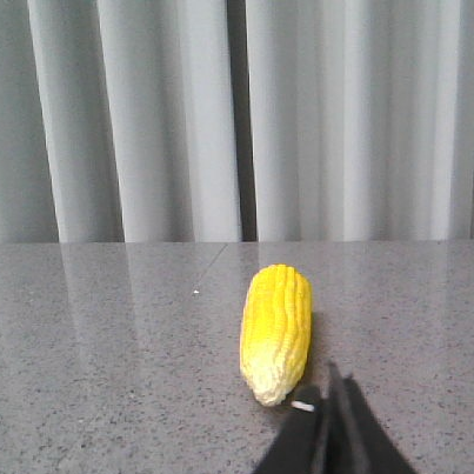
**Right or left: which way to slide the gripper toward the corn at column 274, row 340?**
Left.

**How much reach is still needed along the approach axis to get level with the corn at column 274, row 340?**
21.6 cm.

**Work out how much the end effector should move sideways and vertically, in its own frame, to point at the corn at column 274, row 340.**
3.2 cm to the left / 9.3 cm down.

